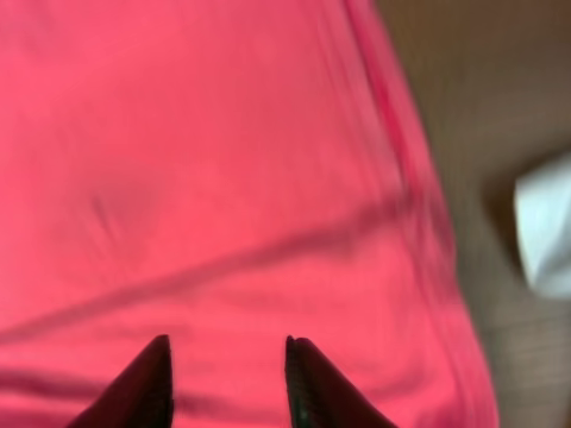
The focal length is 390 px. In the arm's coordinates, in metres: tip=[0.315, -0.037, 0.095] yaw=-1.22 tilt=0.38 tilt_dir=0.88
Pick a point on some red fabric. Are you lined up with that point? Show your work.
Red fabric: at (148, 174)
Spot straight below the gripper: (280, 260)
Offset right in the picture ≈ -0.072 m
Offset up in the picture ≈ 0.043 m
Picture right, in the arm's axes = (cos(yaw), sin(yaw)) = (cos(-1.22), sin(-1.22)) = (0.344, -0.939)
Picture up, in the arm's axes = (-sin(yaw), cos(yaw)) = (0.939, 0.344)
Move = offset right × picture right + offset up × picture up = -0.072 × (0.344, -0.939) + 0.043 × (0.939, 0.344) = (0.016, 0.082) m
Target = tip + move = (0.315, -0.037) + (0.016, 0.082) = (0.331, 0.045) m
Distance to move = √(0.016² + 0.082²) = 0.084 m
Lined up (within 0.02 m)? 0.084 ≥ 0.02, so no
